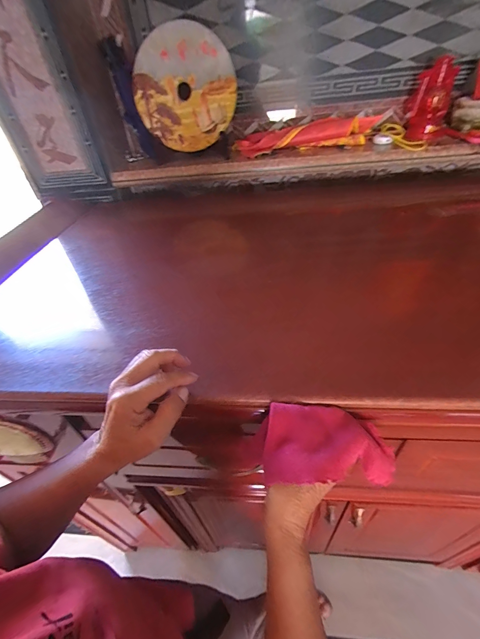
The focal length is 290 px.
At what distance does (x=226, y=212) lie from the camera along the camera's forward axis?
2.944 feet

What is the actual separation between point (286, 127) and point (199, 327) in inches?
32.35

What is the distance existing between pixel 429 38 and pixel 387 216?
413 mm

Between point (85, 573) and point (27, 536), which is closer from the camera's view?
point (85, 573)

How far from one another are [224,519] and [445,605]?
28.77 inches

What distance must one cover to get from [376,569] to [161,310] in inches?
47.43

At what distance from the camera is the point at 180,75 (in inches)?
27.33

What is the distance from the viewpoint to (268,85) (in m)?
0.786

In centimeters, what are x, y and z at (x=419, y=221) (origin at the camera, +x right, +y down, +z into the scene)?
(57.3, -31.2, 94.9)

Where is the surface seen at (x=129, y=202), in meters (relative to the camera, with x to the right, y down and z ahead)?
(-0.318, -0.337, 0.846)

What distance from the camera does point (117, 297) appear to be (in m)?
0.472

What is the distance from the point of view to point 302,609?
0.755 ft

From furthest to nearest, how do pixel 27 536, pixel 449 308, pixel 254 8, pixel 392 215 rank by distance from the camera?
pixel 449 308
pixel 392 215
pixel 254 8
pixel 27 536

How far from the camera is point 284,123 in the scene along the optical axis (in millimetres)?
820

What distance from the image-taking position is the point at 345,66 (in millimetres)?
746

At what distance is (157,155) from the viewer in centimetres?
85.0

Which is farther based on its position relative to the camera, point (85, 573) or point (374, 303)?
point (374, 303)

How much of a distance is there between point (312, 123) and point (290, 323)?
2.408 ft

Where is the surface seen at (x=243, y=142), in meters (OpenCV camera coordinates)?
(0.010, -0.475, 0.794)

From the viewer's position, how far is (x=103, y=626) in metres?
0.231

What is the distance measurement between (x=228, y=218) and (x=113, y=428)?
764mm

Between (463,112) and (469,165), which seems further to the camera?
(469,165)

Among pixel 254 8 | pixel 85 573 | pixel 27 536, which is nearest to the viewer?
pixel 85 573
